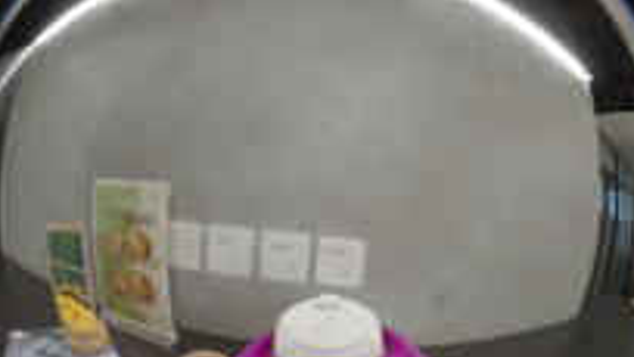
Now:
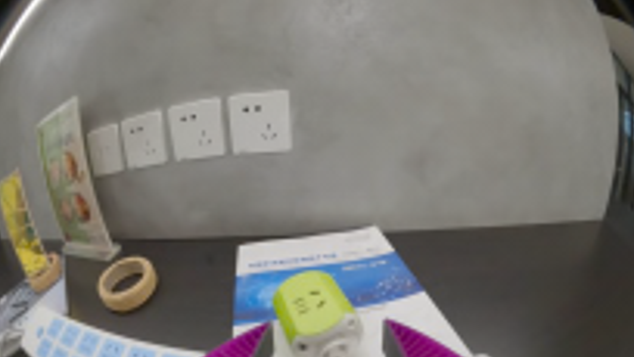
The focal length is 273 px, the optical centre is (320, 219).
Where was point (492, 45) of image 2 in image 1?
[505, 206]
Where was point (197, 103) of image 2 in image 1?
[290, 237]
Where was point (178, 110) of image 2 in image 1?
[272, 237]
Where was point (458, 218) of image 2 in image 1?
[464, 336]
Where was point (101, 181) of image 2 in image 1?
[172, 272]
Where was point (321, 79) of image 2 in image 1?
[389, 236]
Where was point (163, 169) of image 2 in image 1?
[244, 281]
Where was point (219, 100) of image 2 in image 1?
[309, 239]
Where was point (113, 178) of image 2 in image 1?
[185, 273]
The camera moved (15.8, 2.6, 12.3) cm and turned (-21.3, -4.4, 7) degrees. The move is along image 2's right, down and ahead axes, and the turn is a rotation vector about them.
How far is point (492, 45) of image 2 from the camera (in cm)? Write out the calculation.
Match in image 1: (505, 206)
Lens distortion: too large to triangulate
Depth ≈ 30.3 cm
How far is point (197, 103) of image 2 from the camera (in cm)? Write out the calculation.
Match in image 1: (290, 237)
Lens distortion: too large to triangulate
Depth ≈ 34.3 cm
